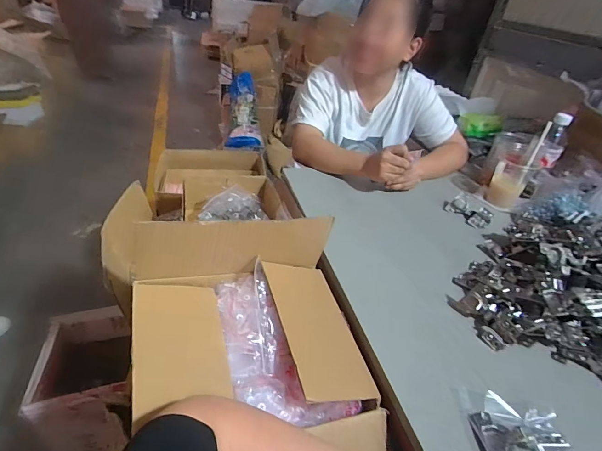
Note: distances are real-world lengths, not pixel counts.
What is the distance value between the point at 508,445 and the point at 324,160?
702 mm

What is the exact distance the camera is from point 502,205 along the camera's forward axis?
910 millimetres

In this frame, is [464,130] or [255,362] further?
[464,130]

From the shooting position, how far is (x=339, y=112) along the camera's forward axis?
1.048 m

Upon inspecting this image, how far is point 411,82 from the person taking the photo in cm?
102.5

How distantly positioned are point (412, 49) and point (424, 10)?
0.102 metres

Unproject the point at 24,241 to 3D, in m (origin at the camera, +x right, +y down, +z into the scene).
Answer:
(-1.505, 0.088, 1.861)

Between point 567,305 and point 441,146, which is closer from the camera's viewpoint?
point 567,305

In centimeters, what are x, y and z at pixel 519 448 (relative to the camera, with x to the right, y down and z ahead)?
(24.7, 25.2, 41.6)

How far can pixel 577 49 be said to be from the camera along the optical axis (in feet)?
3.591

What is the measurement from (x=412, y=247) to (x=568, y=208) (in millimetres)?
367

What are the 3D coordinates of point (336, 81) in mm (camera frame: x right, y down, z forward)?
(100, -416, 1027)

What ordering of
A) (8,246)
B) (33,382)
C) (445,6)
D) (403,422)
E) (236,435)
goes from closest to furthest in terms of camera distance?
(236,435), (403,422), (33,382), (8,246), (445,6)

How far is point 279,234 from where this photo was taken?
0.540 meters

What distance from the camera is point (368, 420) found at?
45.4 centimetres

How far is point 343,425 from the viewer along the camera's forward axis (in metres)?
0.449

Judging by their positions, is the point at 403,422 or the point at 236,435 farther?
the point at 403,422

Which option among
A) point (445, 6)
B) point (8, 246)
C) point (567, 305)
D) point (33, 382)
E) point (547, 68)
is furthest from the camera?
point (445, 6)

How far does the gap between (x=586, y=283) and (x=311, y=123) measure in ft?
2.323

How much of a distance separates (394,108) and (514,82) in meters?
0.621

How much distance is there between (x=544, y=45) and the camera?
123.2 cm

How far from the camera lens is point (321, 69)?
40.87 inches

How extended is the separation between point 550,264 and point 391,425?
38.4 centimetres
